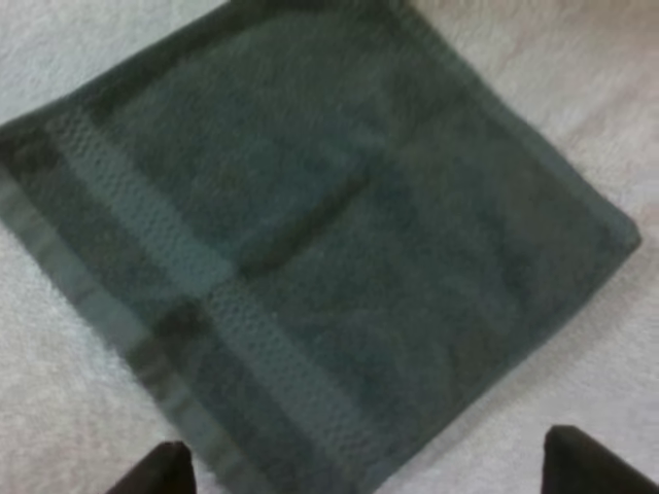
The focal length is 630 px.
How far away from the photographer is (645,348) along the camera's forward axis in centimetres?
38.2

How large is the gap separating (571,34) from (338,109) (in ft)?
0.601

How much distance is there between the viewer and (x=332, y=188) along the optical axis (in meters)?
0.363

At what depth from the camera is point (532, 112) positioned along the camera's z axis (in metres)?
0.410

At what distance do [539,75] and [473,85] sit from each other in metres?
0.048

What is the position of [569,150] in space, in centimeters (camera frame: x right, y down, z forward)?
(14.8, -7.0, 41.2)

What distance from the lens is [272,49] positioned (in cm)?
38.6

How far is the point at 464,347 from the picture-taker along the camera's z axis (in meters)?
0.350

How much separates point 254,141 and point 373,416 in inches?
6.67

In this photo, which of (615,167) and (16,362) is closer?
(16,362)

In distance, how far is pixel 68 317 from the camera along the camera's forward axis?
315 mm

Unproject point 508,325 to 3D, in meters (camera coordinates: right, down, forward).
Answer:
(0.095, 0.039, 0.361)

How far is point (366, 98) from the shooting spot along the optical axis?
388mm

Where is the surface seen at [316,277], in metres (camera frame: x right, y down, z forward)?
(-0.015, 0.011, 0.346)

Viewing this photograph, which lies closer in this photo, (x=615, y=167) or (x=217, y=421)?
(x=217, y=421)

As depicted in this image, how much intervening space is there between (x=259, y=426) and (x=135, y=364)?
6.8cm

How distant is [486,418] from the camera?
346 mm

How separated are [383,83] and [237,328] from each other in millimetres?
179

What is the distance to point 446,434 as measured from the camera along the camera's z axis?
334 mm

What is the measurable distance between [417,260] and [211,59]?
0.561 ft
